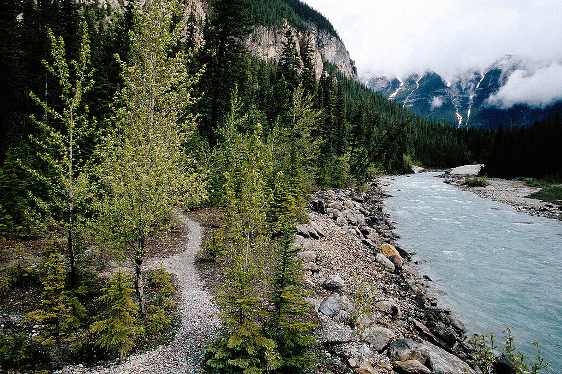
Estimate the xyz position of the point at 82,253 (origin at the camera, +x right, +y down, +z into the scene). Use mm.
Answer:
(-8016, 2699, 10087)

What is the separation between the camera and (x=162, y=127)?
802 cm

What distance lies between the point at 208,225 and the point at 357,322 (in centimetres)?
1251

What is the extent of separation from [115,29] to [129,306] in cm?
5888

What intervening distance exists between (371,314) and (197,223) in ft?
45.0

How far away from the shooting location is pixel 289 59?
38.4 meters

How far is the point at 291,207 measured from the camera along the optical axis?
15169mm

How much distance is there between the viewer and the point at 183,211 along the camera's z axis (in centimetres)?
2235

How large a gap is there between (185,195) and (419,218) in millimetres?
27392

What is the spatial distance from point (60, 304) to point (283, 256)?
17.5ft

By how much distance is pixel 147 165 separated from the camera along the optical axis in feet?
24.9

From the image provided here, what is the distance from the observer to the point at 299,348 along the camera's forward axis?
260 inches

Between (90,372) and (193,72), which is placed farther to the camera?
(193,72)

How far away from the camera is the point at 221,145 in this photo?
2155 cm

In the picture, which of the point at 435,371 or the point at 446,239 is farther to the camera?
the point at 446,239

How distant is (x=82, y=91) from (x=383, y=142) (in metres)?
45.4

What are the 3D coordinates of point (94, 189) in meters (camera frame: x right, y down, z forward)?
(-5.92, 0.10, 7.94)

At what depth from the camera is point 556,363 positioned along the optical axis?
8955 mm

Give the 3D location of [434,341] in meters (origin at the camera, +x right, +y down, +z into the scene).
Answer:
(5.86, 5.88, 9.28)

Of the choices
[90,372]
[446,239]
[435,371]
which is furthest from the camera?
[446,239]

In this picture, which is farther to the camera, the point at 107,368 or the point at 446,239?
the point at 446,239

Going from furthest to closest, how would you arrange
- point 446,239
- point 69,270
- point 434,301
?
1. point 446,239
2. point 434,301
3. point 69,270

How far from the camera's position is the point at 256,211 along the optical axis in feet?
21.5
